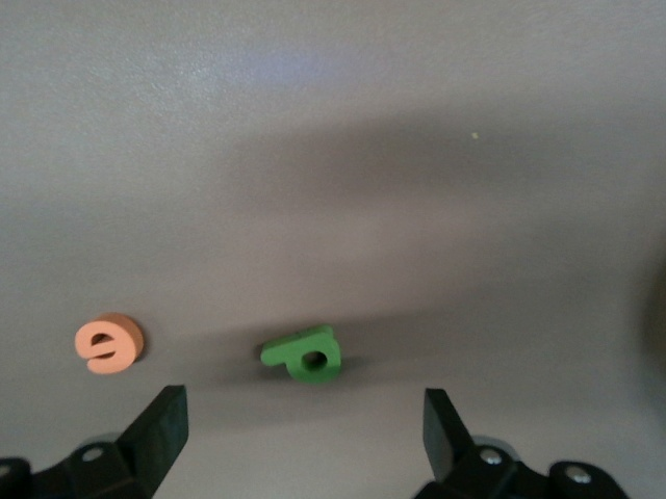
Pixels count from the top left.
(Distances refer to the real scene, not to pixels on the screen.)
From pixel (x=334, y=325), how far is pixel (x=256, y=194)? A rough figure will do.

7 cm

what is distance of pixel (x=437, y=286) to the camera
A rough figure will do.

17 cm

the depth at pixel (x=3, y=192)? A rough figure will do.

16 cm

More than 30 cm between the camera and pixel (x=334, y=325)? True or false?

false

